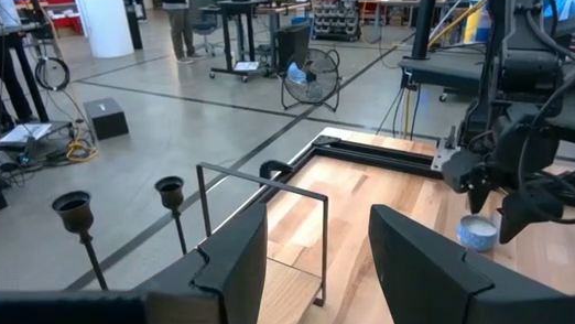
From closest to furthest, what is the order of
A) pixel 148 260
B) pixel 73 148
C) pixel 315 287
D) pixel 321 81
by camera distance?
pixel 315 287, pixel 148 260, pixel 73 148, pixel 321 81

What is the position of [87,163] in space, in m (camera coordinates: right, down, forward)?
(-1.312, 0.011, 2.328)

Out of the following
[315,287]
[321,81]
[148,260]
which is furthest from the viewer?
[321,81]

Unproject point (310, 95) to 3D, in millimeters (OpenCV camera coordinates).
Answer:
(205, -610, 3262)

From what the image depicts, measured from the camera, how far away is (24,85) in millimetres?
2637

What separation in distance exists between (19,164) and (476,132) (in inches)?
101.20

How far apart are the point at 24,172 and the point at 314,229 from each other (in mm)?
2396

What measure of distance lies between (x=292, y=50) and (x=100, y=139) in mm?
1809

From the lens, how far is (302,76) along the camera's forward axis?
3244mm

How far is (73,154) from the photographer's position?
236.8cm

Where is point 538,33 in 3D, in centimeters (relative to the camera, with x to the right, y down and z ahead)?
(31.0, -15.9, 43.4)

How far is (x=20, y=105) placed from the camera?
2549mm

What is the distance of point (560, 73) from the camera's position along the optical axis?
416 millimetres

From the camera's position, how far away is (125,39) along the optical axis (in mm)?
4195

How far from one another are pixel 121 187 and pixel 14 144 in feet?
2.786

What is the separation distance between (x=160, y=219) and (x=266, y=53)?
2580mm

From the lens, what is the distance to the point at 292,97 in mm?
3233

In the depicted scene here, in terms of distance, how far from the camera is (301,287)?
0.450 meters

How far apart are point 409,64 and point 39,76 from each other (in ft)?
8.900

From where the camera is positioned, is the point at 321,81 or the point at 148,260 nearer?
the point at 148,260

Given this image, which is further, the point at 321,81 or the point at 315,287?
the point at 321,81

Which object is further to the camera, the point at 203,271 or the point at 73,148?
the point at 73,148

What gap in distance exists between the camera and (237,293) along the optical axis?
7.0cm
